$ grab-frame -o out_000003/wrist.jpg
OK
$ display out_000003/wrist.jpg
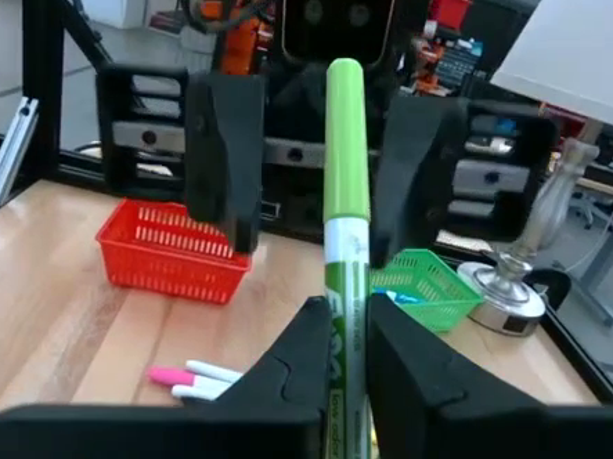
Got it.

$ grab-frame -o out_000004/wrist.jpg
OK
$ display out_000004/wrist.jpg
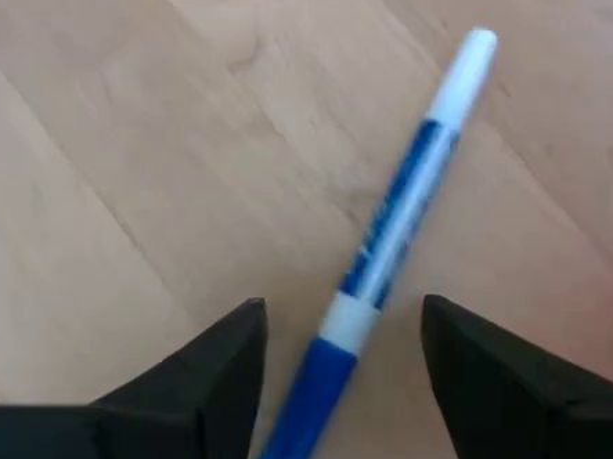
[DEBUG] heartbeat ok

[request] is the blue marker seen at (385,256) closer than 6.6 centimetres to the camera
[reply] Nope
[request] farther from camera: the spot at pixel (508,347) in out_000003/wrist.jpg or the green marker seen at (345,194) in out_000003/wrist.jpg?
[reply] The spot at pixel (508,347) in out_000003/wrist.jpg
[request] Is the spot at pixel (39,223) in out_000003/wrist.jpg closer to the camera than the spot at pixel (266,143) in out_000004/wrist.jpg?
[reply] Nope
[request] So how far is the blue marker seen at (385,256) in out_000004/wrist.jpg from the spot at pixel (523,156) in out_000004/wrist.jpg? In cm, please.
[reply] 4.7 centimetres
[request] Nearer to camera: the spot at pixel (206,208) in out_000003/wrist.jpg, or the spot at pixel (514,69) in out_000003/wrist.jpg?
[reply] The spot at pixel (206,208) in out_000003/wrist.jpg
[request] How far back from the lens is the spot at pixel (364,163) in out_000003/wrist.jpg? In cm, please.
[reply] 11.0 centimetres
